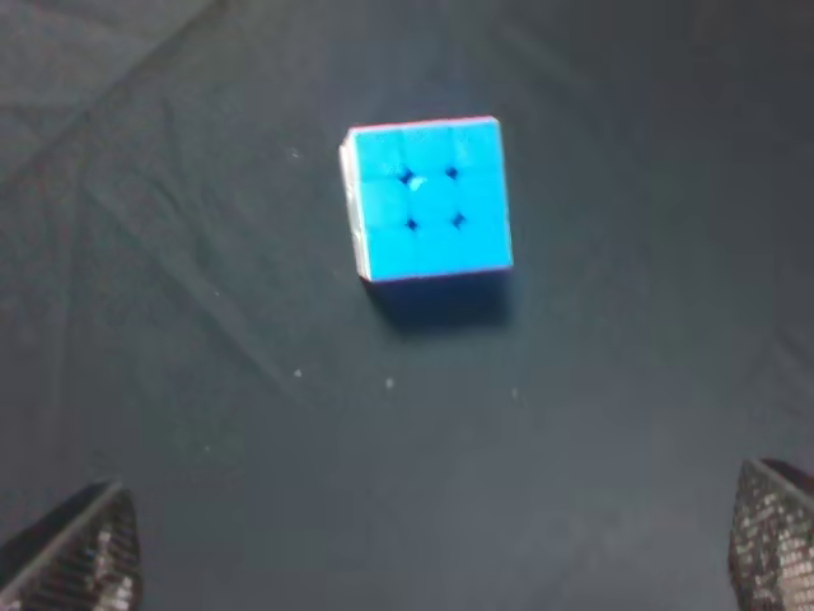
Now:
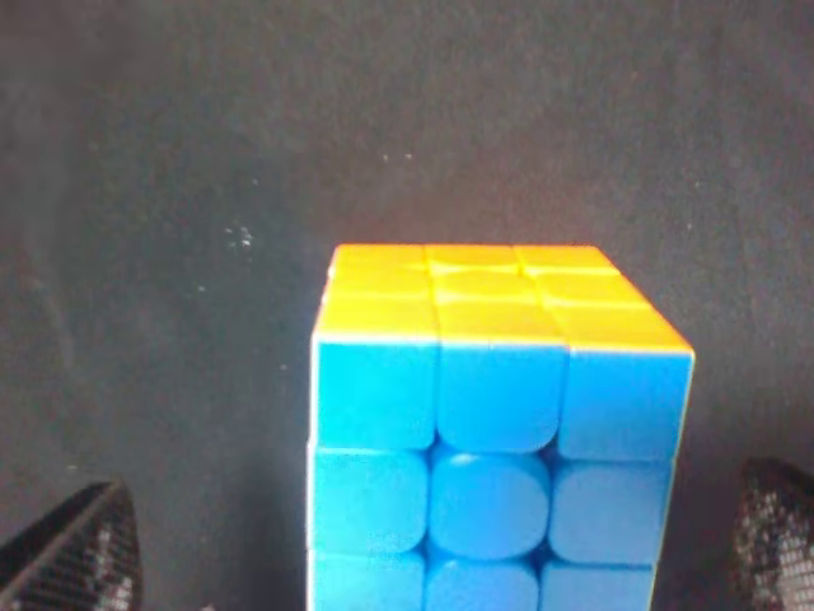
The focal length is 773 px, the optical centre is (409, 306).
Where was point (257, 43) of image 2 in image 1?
[291, 63]
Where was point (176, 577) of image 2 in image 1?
[279, 352]
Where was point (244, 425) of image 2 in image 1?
[306, 256]
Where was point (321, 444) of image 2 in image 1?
[361, 178]
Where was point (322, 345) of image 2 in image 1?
[356, 135]
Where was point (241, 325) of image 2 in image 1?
[298, 200]
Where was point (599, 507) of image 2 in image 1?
[476, 191]
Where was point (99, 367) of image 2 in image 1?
[230, 232]
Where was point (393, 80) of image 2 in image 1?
[354, 72]
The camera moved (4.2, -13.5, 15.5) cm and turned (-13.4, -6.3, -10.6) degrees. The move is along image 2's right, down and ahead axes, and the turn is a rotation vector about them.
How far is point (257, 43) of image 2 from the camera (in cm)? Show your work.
In image 1: (291, 63)
Lens distortion: small
Without the rotation = (291, 63) rotated by (13.4, 6.3, 10.6) degrees = (438, -164)
Disparity in y = -164 - 43 = -207 px
Pixels from centre = -164 - 306 = -470 px
Depth = (focal length * move down - pixels from centre * move ahead) / disparity = (773 * (-13.5) - (-470) * 15.5) / (-207) = (-10435.5 - (-7285)) / (-207) = -3150.5 / (-207) = 15.2 cm
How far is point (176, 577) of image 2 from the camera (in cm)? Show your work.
In image 1: (279, 352)
Lens distortion: small
Without the rotation = (279, 352) rotated by (13.4, 6.3, 10.6) degrees = (374, 154)
Disparity in y = 154 - 577 = -423 px
Pixels from centre = 154 - 306 = -152 px
Depth = (focal length * move down - pixels from centre * move ahead) / disparity = (773 * (-13.5) - (-152) * 15.5) / (-423) = (-10435.5 - (-2356)) / (-423) = -8079.5 / (-423) = 19.1 cm
